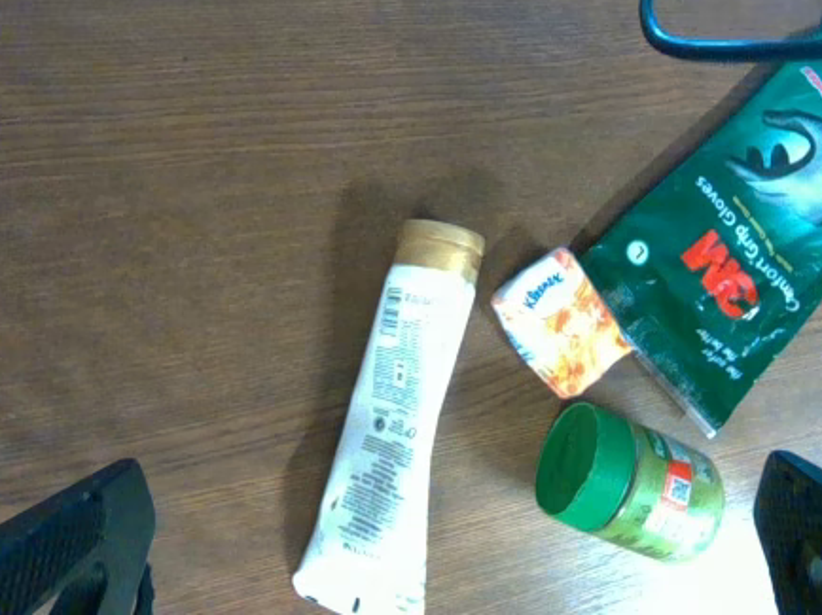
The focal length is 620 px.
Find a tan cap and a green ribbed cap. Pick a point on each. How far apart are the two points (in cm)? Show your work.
Tan cap: at (438, 245), depth ≈ 32.3 cm
Green ribbed cap: at (589, 455), depth ≈ 31.8 cm
Offset across the image ≈ 13.4 cm
Depth offset = 32.3 − 31.8 = 0.5 cm
Straight-line distance = √(offset across the image² + depth offset²) = √(13.4² + 0.5²) = 13.4 cm
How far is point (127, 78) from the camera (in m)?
0.335
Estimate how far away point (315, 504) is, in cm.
33.8
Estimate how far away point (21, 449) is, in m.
0.307
